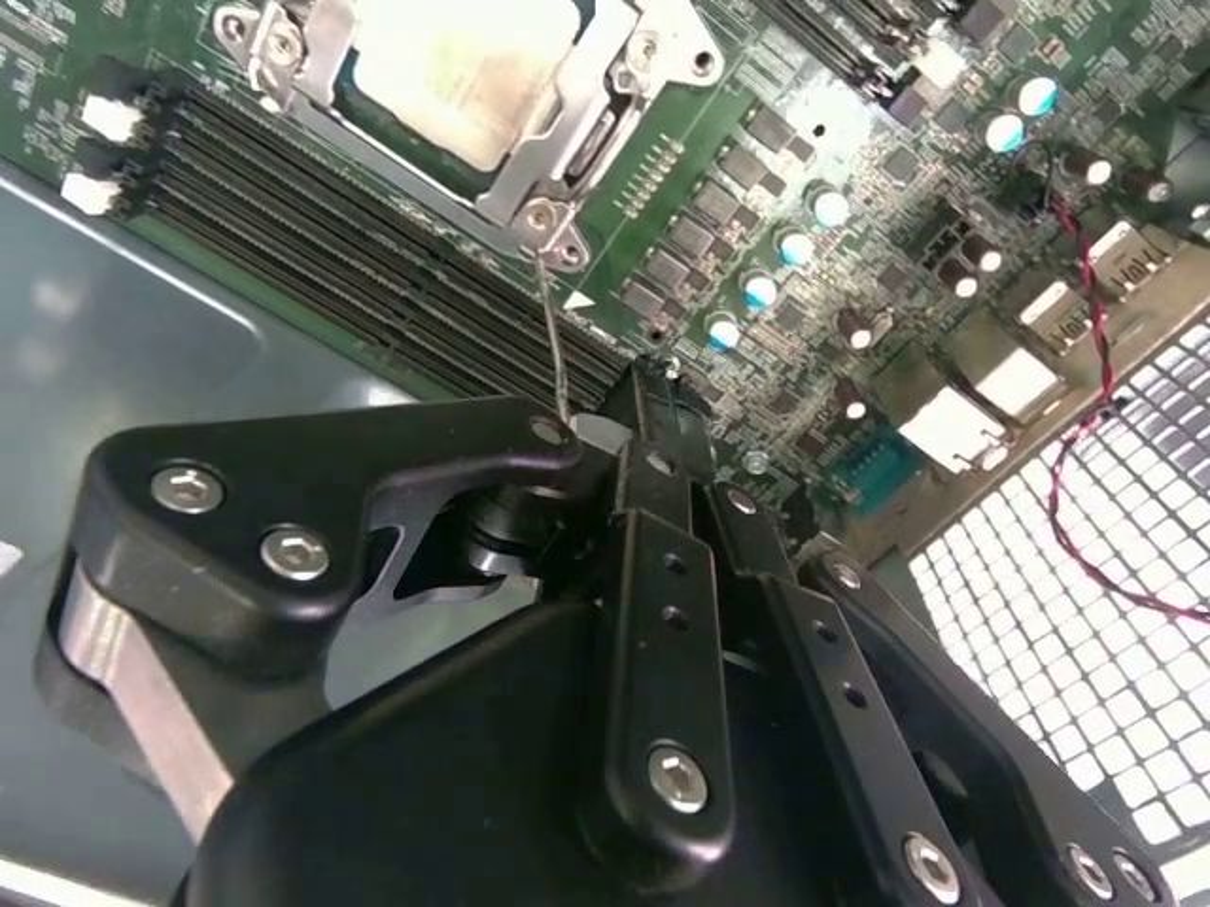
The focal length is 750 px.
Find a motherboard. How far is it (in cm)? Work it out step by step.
Pixel: (787, 199)
Edge pixels: (180, 257), (1169, 257)
Size in pixels = 1169 - 180 = 989 px
True size: about 25.1 cm
Depth = focal length * true size / size in pixels = 750 * 25.1 / 989 = 19.0 cm
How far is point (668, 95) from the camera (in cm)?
17.7
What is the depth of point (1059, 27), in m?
0.17
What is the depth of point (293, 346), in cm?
20.9
